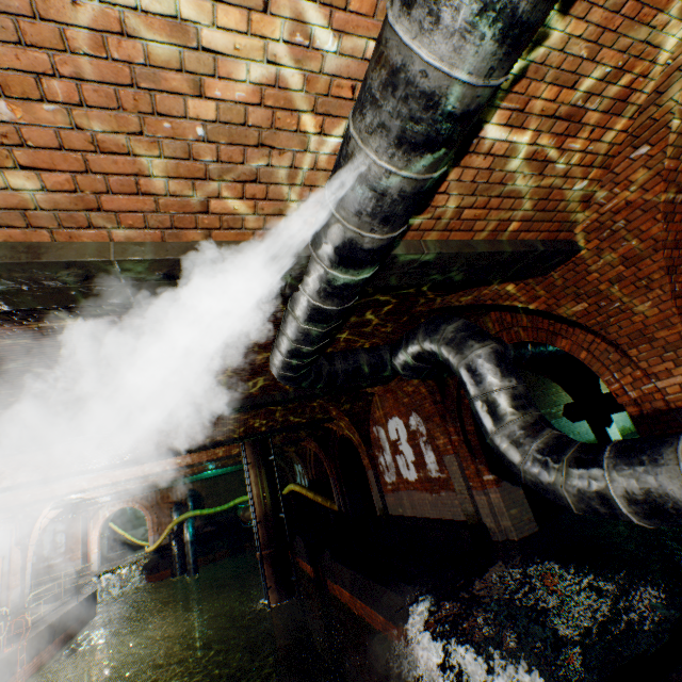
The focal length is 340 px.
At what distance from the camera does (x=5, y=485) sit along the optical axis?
905 cm

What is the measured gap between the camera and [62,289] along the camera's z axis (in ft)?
7.82

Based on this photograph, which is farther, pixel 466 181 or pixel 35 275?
pixel 466 181

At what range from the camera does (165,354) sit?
4.91 meters

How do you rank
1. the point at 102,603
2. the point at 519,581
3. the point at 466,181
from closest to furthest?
the point at 466,181 → the point at 519,581 → the point at 102,603

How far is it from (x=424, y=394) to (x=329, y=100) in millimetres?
7114

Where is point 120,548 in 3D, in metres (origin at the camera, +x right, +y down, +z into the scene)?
(-20.89, 19.68, 32.38)

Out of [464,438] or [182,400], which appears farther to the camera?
[464,438]

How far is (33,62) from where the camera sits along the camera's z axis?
4.97 ft

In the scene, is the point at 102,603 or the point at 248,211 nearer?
the point at 248,211

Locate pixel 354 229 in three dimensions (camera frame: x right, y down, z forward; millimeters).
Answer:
(89, -741, 2270)

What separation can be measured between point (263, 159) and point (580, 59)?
2.21 meters

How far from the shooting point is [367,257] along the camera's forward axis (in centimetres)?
252

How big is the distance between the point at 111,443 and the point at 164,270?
871cm

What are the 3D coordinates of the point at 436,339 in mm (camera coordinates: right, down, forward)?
(1196, -20, 4277)

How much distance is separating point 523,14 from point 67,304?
10.3 feet

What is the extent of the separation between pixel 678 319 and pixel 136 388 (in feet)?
24.5

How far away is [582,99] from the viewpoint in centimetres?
255

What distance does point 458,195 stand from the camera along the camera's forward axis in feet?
9.68

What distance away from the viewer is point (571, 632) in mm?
4770

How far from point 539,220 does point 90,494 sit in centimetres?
2192

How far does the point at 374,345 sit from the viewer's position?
6938 mm

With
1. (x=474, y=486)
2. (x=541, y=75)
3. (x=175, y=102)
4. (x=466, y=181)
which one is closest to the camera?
(x=175, y=102)
